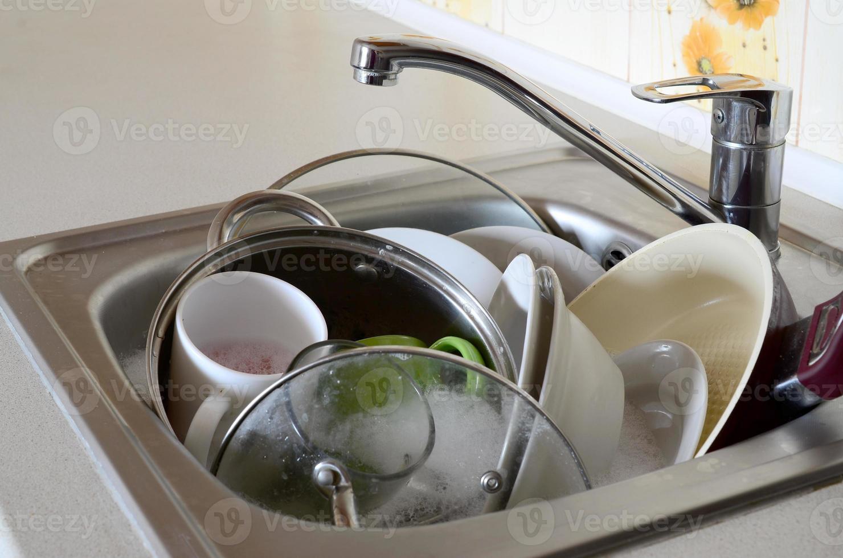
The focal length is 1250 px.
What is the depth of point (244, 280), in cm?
80.8
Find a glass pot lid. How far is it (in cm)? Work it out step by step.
Position in the image: (395, 442)
Endpoints: (223, 440), (572, 447)
Apparent size = √((572 - 223)² + (447 - 440)²) = 349 px
True size ≈ 19.1 cm
Depth = focal length · true size / apparent size = 1250 · 19.1 / 349 = 68.4 cm
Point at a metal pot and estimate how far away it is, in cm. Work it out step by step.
Position in the image: (333, 284)
Endpoints: (186, 269), (487, 312)
Apparent size = √((487 - 186)² + (312 - 269)²) = 304 px
True size ≈ 20.5 cm
Depth = focal length · true size / apparent size = 1250 · 20.5 / 304 = 84.3 cm
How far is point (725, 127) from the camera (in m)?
0.846
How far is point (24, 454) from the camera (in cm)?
69.9
